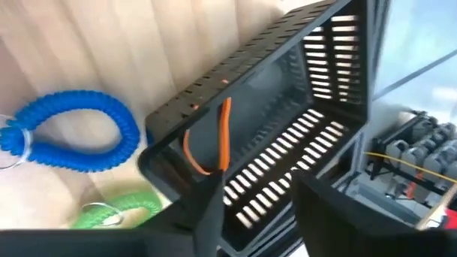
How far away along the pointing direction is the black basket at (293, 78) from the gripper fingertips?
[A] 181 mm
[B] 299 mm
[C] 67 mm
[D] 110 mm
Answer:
D
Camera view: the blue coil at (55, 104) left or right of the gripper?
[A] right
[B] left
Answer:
B
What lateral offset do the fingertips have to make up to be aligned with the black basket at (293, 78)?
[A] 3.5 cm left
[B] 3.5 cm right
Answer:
B
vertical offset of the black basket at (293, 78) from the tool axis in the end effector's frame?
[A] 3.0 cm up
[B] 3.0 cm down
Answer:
A
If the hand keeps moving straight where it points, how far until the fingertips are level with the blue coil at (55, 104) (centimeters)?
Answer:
1.2 cm
